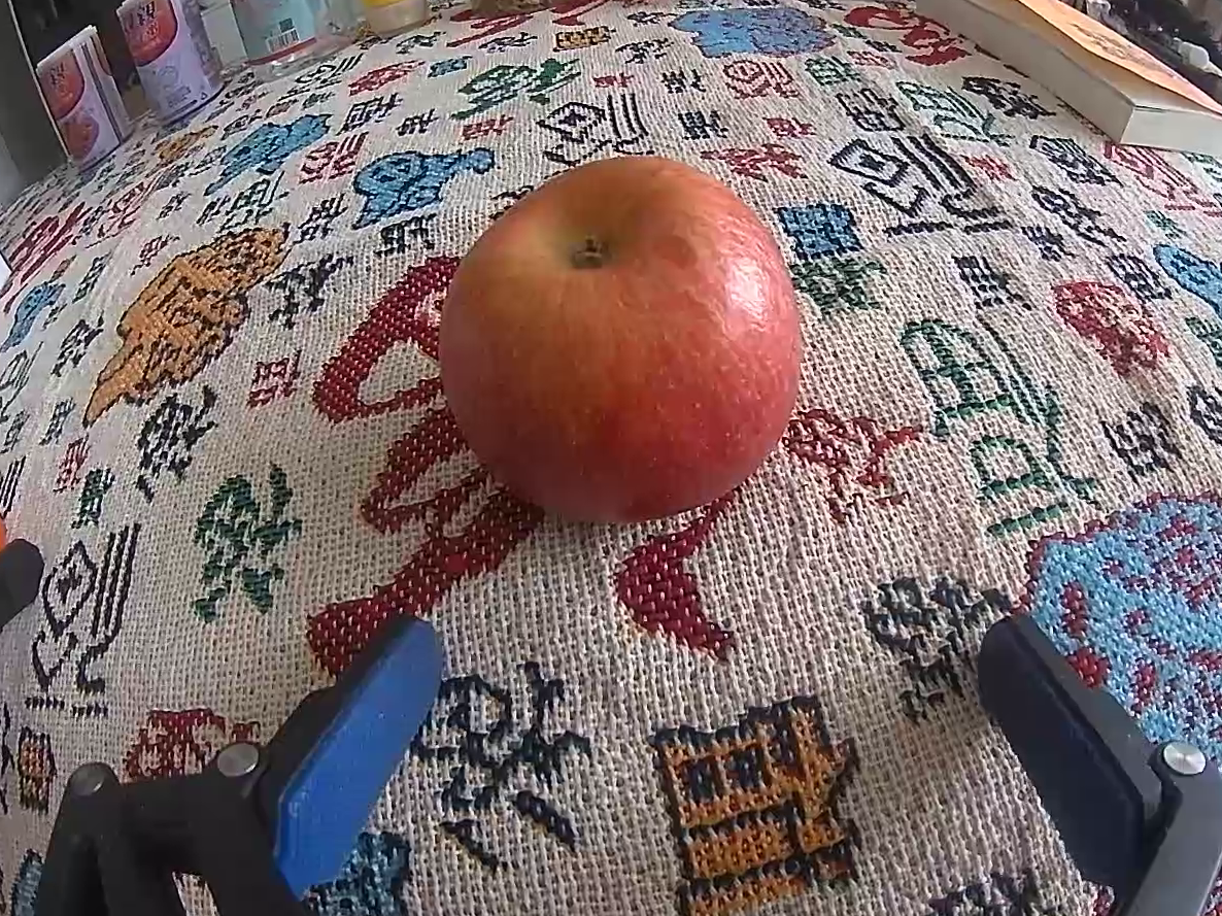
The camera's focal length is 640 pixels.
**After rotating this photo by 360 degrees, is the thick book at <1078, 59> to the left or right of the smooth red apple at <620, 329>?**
right

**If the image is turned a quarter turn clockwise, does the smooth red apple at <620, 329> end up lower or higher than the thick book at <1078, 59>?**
higher

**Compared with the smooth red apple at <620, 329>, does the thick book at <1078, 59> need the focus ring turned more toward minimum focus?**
no

